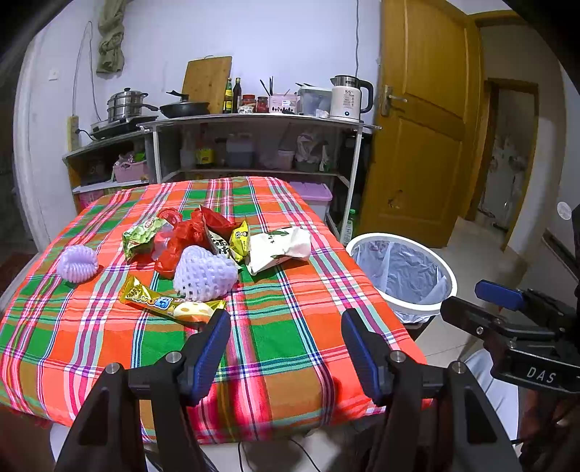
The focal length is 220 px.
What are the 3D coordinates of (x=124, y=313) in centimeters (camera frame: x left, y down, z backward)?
(17.8, 6.5, -19.0)

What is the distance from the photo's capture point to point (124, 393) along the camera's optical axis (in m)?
0.052

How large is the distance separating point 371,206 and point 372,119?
1.807 feet

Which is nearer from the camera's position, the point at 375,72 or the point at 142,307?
the point at 142,307

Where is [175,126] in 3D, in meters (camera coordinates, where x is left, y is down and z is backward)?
(0.684, -0.782, -1.076)

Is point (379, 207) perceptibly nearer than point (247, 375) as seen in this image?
No

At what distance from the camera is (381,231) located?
133.1 centimetres

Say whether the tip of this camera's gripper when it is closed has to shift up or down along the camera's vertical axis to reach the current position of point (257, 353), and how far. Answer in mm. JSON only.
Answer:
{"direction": "down", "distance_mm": 51}

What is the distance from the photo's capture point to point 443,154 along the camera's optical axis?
1.038 metres

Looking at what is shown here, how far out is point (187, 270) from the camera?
0.204 meters

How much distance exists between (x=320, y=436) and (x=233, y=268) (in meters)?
0.580

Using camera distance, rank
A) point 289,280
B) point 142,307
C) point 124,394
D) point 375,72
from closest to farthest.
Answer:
point 124,394 < point 142,307 < point 289,280 < point 375,72

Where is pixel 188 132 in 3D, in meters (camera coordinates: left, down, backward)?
(0.591, -0.725, -1.097)

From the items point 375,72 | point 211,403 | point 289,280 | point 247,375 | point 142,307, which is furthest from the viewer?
point 375,72

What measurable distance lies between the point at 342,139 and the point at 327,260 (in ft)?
4.136

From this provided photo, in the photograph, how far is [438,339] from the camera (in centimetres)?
77.7

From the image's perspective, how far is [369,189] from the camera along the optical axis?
117.6cm

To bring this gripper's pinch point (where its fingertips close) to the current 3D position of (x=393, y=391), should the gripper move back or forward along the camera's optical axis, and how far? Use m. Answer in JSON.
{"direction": "back", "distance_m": 0.072}

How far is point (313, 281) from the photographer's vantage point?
268 millimetres

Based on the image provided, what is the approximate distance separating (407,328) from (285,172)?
113.8 cm

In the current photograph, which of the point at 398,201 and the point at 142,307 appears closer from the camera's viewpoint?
the point at 142,307

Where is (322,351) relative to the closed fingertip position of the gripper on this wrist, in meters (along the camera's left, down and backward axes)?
(-0.032, 0.053, -0.055)

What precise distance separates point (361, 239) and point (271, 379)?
37.4 cm

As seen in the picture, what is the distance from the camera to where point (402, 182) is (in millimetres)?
1155

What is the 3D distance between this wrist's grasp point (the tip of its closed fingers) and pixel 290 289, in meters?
0.121

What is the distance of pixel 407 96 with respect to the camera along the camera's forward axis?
2.804ft

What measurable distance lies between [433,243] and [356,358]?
169.0cm
